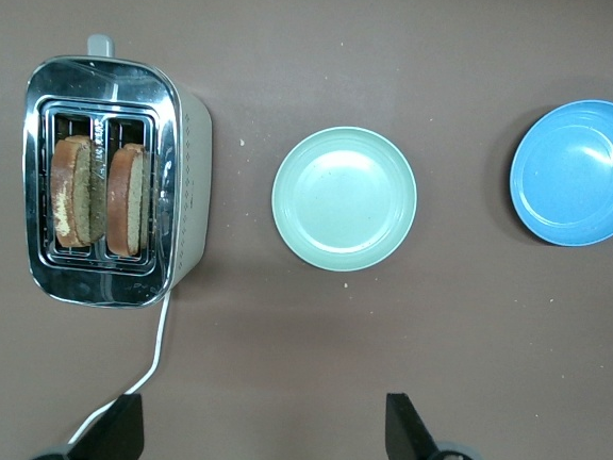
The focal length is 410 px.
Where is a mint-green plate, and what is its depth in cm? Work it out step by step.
Position in the image: (344, 194)
Opposite edges: (272, 199), (416, 199)
Apparent span = 416 − 272 = 144 px
True span ≈ 19.8 cm
Distance from the camera = focal length × true span / apparent span = 410 × 19.8 / 144 = 56.4 cm
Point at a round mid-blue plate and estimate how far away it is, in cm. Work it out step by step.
Position in the image: (570, 162)
Opposite edges: (569, 103), (569, 245)
Apparent span = 245 − 103 = 142 px
True span ≈ 19.5 cm
Distance from the camera = focal length × true span / apparent span = 410 × 19.5 / 142 = 56.3 cm
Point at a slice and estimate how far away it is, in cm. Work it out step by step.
Position in the image: (123, 201)
Opposite edges: (122, 254), (126, 147)
Apparent span = √((126 − 122)² + (254 − 147)²) = 107 px
True span ≈ 10.0 cm
Distance from the camera = focal length × true span / apparent span = 410 × 10.0 / 107 = 38.3 cm
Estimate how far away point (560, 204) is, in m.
0.580
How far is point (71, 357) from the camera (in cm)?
63.3
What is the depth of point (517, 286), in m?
0.612
